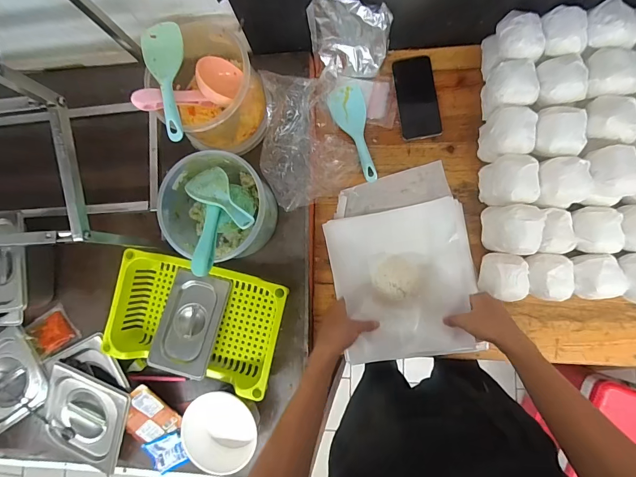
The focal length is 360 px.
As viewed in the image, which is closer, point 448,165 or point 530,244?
point 530,244

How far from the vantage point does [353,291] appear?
66.1cm

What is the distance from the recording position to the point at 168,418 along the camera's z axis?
639mm

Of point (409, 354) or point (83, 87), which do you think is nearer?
point (409, 354)

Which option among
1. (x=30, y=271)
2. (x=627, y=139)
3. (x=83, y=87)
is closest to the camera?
(x=627, y=139)

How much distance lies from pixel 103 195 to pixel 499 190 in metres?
0.760

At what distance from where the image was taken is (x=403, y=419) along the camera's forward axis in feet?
1.513

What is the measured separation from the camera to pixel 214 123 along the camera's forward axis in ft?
1.825

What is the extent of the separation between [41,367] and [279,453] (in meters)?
0.536

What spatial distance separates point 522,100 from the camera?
1.891 ft

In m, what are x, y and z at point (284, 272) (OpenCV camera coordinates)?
(-0.062, 0.062, 0.654)

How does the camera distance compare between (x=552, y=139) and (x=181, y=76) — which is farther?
(x=181, y=76)

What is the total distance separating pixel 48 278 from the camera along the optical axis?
2.199 ft

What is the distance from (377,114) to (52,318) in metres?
0.743

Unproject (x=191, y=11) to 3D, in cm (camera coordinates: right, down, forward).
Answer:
(-20.7, -37.2, 58.1)

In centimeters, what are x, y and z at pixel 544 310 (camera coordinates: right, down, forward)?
(40.1, 12.7, 62.9)

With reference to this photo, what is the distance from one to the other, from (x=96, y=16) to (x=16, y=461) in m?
0.826

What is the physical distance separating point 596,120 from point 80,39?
36.38 inches

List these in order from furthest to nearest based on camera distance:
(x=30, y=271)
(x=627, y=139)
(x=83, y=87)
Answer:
(x=83, y=87)
(x=30, y=271)
(x=627, y=139)

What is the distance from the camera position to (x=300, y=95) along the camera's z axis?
578 millimetres

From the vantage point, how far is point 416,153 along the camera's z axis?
67.9 cm

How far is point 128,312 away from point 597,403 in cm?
114.4

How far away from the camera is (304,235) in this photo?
645 millimetres
